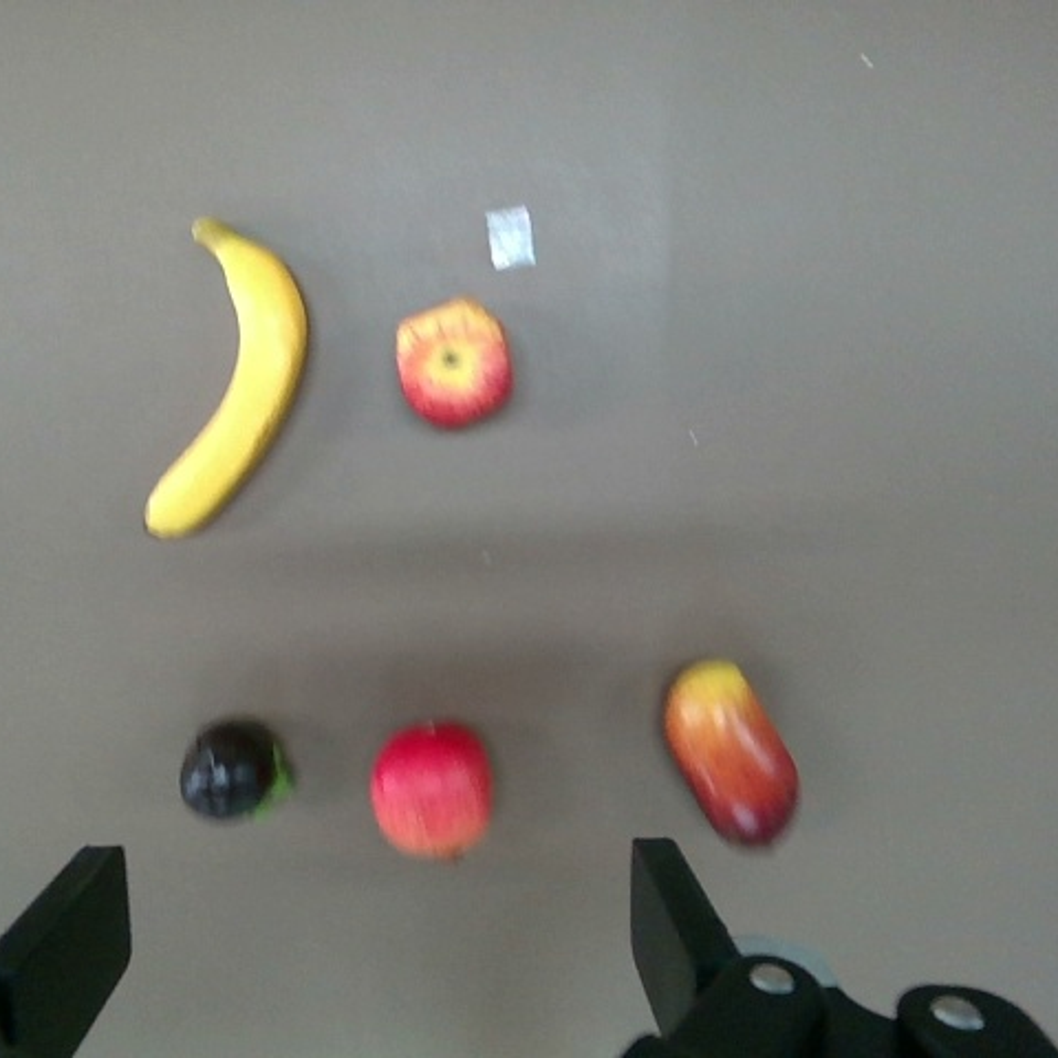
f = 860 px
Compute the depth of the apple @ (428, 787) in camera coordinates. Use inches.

19.9 in.

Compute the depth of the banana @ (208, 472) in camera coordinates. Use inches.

19.9 in.

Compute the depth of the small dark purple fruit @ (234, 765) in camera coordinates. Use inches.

20.6 in.

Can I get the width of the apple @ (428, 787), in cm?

7.2 cm.

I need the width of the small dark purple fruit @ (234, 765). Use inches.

2.6 in.

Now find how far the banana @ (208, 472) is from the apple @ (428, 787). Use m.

0.228 m.

